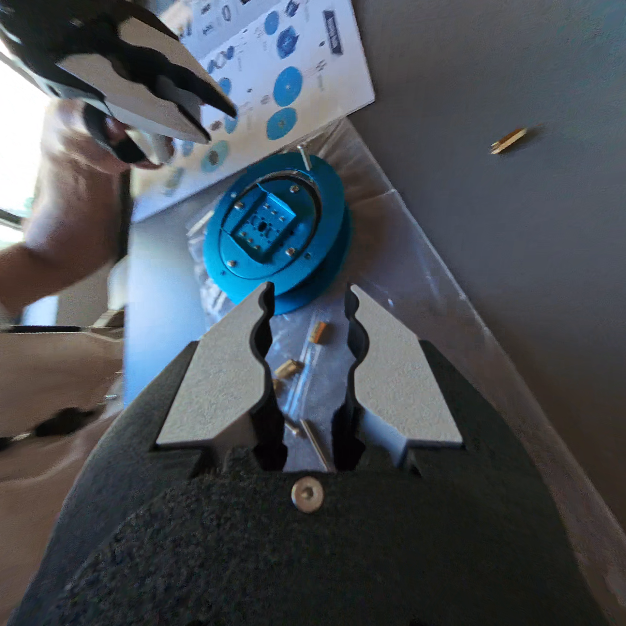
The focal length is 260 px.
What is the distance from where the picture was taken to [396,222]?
17.3 centimetres

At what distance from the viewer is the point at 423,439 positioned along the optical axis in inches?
2.46

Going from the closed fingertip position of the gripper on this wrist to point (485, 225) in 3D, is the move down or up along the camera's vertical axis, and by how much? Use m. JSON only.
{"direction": "up", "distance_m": 0.035}

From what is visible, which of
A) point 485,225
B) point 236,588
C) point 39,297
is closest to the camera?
point 236,588

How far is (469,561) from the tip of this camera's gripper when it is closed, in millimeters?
126

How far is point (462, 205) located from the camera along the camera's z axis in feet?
0.52

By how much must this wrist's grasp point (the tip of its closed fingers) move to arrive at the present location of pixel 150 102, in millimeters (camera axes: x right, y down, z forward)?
(-105, -122, 19)

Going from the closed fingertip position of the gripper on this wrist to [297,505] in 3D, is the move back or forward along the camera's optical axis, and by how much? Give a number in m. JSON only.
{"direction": "back", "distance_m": 0.104}

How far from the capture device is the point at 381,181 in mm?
186

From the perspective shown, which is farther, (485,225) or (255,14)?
(255,14)

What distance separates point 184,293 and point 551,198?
0.27m

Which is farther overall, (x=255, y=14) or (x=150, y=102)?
(x=255, y=14)

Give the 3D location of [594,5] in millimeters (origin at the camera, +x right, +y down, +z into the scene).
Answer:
(168, -184, 157)

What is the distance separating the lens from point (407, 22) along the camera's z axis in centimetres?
21.5

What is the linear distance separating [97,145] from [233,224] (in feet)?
0.54

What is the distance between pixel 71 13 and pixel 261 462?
0.33 meters

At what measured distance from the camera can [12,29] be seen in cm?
17.0

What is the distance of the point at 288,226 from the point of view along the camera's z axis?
183 millimetres

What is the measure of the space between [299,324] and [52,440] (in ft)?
1.17

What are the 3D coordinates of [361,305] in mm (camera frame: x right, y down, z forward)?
(21, -3, 113)

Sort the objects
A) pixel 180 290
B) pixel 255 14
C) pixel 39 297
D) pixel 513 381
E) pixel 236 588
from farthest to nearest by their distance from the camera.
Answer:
pixel 39 297, pixel 255 14, pixel 180 290, pixel 513 381, pixel 236 588

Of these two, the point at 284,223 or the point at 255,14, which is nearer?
the point at 284,223

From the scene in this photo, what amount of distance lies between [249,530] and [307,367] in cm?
12.8

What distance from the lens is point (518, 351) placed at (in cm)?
12.8

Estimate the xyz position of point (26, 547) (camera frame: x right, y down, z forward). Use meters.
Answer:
(-0.277, 0.227, 0.255)

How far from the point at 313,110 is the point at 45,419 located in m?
0.46

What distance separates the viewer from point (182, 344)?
22.7 cm
